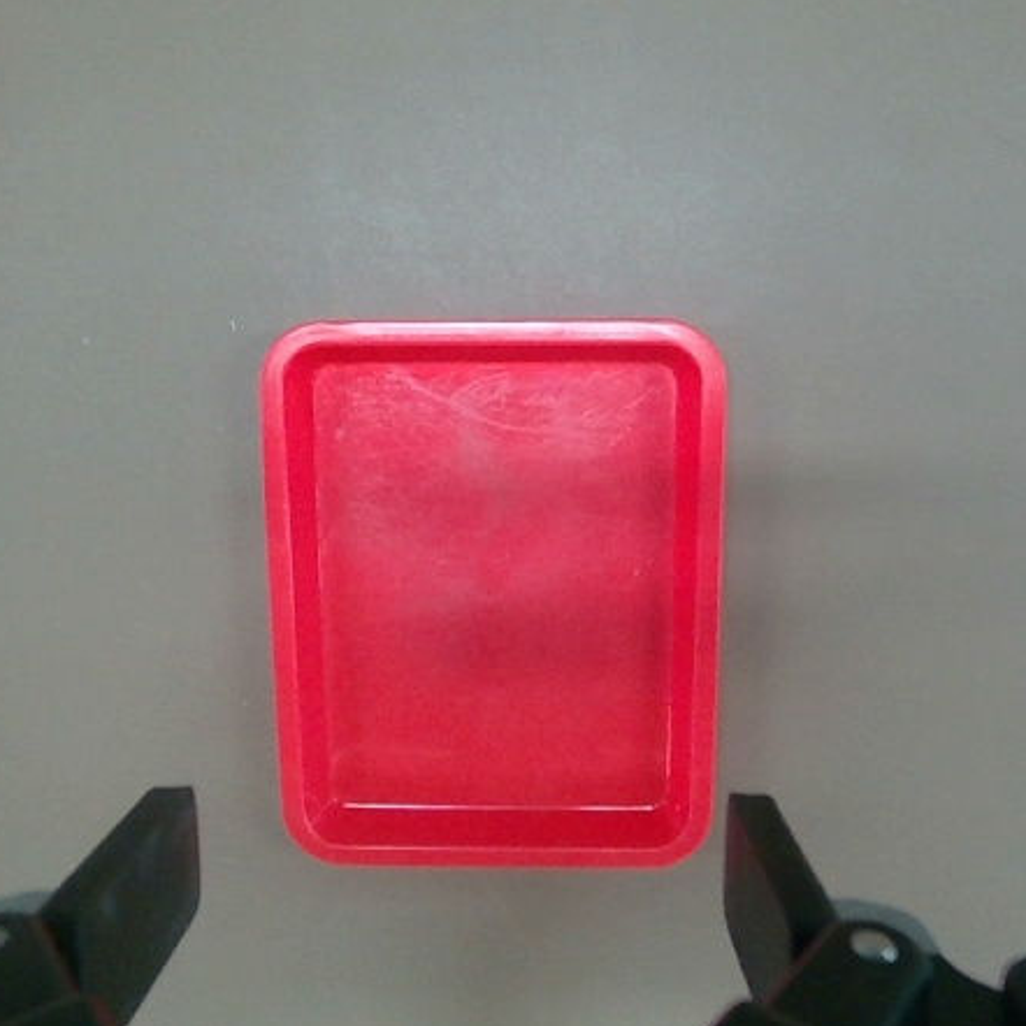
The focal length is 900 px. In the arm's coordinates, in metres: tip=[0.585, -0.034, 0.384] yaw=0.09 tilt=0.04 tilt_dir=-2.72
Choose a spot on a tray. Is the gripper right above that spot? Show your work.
Tray: at (495, 493)
Where the gripper would land: (529, 502)
Error right in the picture ~ -0.021 m
Error up in the picture ~ 0.006 m
Picture right, in the arm's axes = (cos(yaw), sin(yaw)) = (cos(0.09), sin(0.09)) = (0.996, 0.090)
Picture up, in the arm's axes = (-sin(yaw), cos(yaw)) = (-0.090, 0.996)
Move = error right * picture right + error up * picture up = -0.021 * (0.996, 0.090) + 0.006 * (-0.090, 0.996) = (-0.021, 0.004) m
Target = tip + move = (0.585, -0.034) + (-0.021, 0.004) = (0.564, -0.030) m
Length of the move = sqrt((-0.021)**2 + 0.004**2) = 0.021 m
Lined up (within 0.02 m)? 0.021 >= 0.02, so no
